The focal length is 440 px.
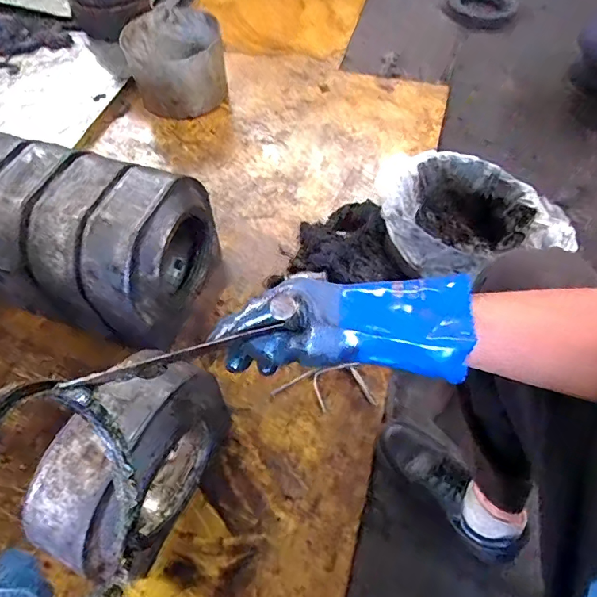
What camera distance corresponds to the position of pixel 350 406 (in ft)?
2.767

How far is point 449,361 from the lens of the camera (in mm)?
356

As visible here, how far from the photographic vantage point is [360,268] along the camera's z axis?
979 mm

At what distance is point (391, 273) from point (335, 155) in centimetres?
47.3

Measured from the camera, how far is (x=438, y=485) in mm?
697

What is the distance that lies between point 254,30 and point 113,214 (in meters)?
1.398

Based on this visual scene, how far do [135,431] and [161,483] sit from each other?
0.257 meters

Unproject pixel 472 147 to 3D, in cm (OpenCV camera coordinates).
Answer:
(57.0, -49.4, 145.1)

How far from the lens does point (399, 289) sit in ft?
1.273

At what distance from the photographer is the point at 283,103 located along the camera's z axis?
1.436 m

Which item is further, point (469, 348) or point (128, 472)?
point (128, 472)

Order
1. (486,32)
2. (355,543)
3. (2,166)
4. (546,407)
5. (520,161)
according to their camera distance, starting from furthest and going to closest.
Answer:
(486,32) > (520,161) > (2,166) > (355,543) > (546,407)

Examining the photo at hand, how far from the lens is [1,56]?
1468 millimetres

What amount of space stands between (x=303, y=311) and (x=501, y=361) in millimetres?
175

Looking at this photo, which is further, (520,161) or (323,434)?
(520,161)

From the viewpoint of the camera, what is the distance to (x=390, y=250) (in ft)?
3.350

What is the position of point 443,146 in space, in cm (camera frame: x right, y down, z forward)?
(48.4, -50.7, 148.1)

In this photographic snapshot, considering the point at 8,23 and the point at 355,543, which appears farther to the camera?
the point at 8,23

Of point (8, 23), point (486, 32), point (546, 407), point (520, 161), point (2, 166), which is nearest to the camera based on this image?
point (546, 407)

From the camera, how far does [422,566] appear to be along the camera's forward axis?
701 mm

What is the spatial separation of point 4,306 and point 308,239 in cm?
70.3

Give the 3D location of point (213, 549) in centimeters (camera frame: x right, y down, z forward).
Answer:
(-13.9, 41.4, 72.4)

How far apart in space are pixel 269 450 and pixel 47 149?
2.246ft
